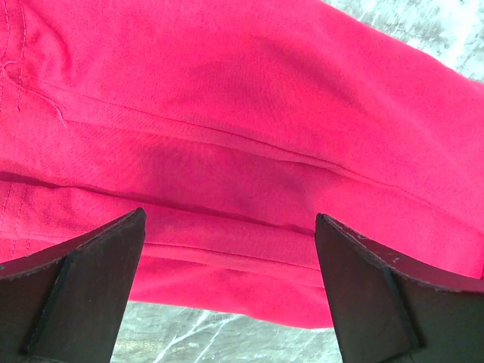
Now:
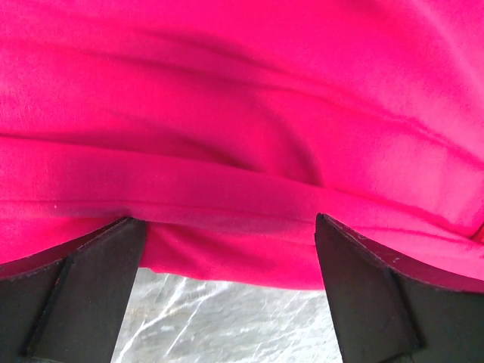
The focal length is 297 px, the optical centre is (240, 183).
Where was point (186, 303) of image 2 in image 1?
[211, 324]
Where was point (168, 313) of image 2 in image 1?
[195, 331]
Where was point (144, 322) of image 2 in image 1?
[176, 337]
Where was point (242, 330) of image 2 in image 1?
[256, 355]
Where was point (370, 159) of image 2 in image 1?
[368, 216]
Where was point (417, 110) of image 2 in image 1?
[405, 179]
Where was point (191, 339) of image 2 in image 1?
[212, 358]
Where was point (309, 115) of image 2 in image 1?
[317, 179]
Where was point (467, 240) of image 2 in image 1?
hidden
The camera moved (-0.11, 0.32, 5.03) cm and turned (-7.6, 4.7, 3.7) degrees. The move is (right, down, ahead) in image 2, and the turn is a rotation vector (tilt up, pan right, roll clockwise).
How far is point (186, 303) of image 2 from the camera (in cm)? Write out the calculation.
Same point in image 1: (211, 324)
Lens distortion: small
Without the rotation = (211, 324) rotated by (7.6, -4.7, -3.7) degrees = (196, 282)
Shift in y = 282 - 303 = -21 px
Pixels from centre = 282 - 183 = 99 px
Depth = (focal length * move down - pixels from centre * move ahead) / shift = (297 * 0.32 - 99 * 5.03) / (-21) = (95.04 - 497.97) / (-21) = -402.93 / (-21) = 19.2 cm
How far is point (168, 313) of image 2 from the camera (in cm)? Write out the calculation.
Same point in image 1: (195, 331)
Lens distortion: small
Without the rotation = (195, 331) rotated by (7.6, -4.7, -3.7) degrees = (181, 289)
Shift in y = 289 - 313 = -24 px
Pixels from centre = 289 - 183 = 106 px
Depth = (focal length * move down - pixels from centre * move ahead) / shift = (297 * 0.32 - 106 * 5.03) / (-24) = (95.04 - 533.18) / (-24) = -438.14 / (-24) = 18.3 cm
